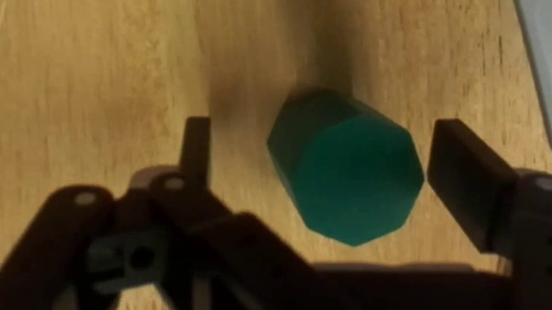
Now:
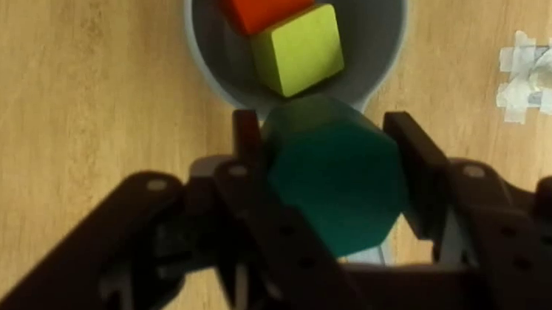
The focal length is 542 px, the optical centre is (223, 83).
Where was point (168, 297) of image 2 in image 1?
on the gripper
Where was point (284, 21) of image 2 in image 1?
out of view
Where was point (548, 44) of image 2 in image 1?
out of view
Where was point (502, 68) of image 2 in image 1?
out of view
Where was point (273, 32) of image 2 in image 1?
out of view
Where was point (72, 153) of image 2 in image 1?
out of view
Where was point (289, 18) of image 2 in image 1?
out of view
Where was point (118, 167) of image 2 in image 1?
out of view
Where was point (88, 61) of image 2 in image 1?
out of view
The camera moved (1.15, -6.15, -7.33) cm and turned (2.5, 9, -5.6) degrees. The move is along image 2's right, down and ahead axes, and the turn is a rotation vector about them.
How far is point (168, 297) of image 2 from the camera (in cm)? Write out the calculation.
Match in image 1: it moves with the camera, so can't triangulate
Depth ≈ 11.9 cm
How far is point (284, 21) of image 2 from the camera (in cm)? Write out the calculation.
Match in image 1: out of view, so can't triangulate
Depth ≈ 22.1 cm
